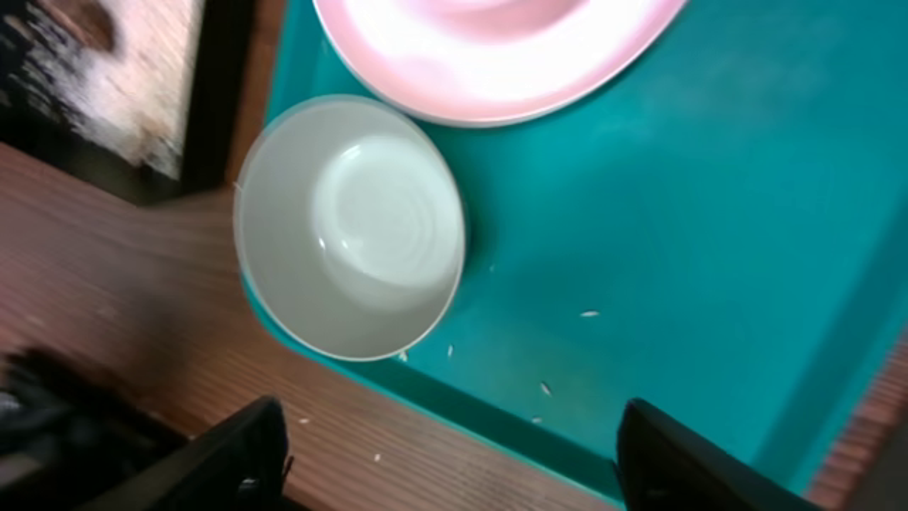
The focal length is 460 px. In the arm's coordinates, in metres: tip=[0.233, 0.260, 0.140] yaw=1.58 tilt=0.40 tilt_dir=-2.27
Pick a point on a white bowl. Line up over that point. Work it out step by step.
White bowl: at (351, 239)
Where the gripper would land: (540, 278)
Error right in the image ~ -0.104 m
Error up in the image ~ 0.015 m
Image right, in the arm's axes = (cos(yaw), sin(yaw)) = (cos(1.58), sin(1.58)) = (-0.009, 1.000)
Image up, in the arm's axes = (-sin(yaw), cos(yaw)) = (-1.000, -0.009)
Move = error right * image right + error up * image up = -0.104 * (-0.009, 1.000) + 0.015 * (-1.000, -0.009) = (-0.014, -0.104) m
Target = tip + move = (0.233, 0.260) + (-0.014, -0.104) = (0.219, 0.156) m
Length of the move = sqrt((-0.014)**2 + (-0.104)**2) = 0.105 m
Lined up before the move (within 0.02 m)? 0.105 >= 0.02, so no
